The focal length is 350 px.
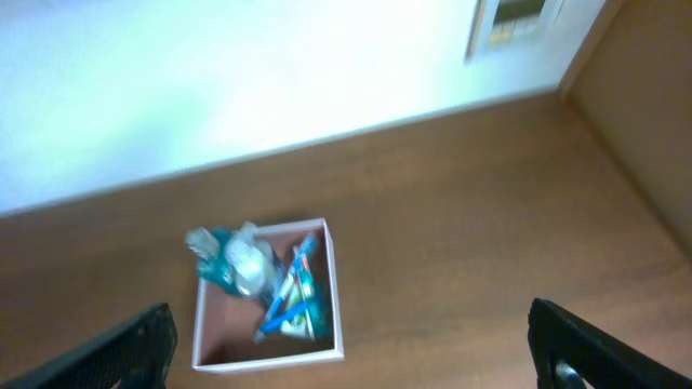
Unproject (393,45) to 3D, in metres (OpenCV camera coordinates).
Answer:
(0.084, -0.247, 0.586)

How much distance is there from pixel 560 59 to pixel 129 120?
2.686ft

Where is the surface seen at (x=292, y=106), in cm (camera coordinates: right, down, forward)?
(-9.4, -16.3, 65.8)

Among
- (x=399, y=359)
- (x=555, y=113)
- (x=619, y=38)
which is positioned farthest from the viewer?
(x=555, y=113)

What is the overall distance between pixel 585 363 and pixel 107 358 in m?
0.098

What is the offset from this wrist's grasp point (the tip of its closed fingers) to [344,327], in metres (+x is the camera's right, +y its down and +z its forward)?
(0.003, 0.178, 0.458)

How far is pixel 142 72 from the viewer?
538 millimetres

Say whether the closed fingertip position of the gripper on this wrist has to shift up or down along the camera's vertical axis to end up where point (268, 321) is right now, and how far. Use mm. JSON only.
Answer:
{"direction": "down", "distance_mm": 166}

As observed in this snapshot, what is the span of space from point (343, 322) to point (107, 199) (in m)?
0.562

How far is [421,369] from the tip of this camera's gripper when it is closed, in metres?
0.487

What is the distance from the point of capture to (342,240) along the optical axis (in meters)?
0.628

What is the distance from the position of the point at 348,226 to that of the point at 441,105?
32.8 centimetres

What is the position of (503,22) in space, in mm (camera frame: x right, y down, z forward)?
(262, -280, 569)

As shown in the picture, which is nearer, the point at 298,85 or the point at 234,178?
the point at 298,85

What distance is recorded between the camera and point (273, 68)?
57.9 centimetres

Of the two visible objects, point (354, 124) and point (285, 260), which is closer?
point (285, 260)

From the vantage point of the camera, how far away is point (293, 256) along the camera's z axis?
0.620 metres

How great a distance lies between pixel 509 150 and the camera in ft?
2.250

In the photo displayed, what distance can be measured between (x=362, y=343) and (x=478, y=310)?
0.612 ft

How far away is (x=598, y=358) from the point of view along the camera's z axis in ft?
0.224

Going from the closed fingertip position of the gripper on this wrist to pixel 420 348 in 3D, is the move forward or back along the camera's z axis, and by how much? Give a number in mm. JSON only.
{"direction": "forward", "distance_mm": 431}

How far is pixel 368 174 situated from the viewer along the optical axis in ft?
2.271

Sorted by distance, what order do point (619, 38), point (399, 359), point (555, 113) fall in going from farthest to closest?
point (555, 113) → point (619, 38) → point (399, 359)

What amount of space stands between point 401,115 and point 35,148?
0.691m

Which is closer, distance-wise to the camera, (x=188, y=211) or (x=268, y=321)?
(x=268, y=321)

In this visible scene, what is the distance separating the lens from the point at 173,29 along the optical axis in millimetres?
491

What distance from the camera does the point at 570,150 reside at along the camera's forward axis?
67.1 cm
